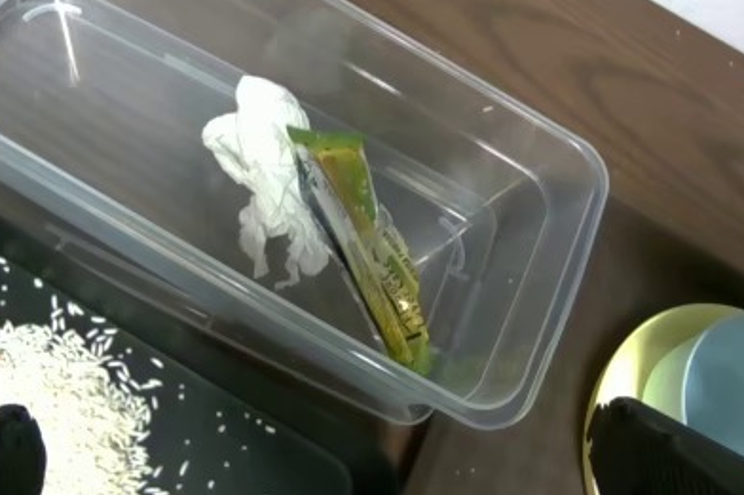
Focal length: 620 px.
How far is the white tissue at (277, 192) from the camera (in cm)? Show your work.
Actual size ≈ 10.3 cm
Opposite edges: (239, 85), (306, 274)
Apparent size = sqrt((306 - 239)^2 + (274 - 85)^2) = 201 px
Depth = focal length * actual size / apparent size = 620 * 10.3 / 201 = 31.8 cm
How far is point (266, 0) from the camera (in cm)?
28.9
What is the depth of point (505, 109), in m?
0.273
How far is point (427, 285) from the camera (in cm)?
34.1
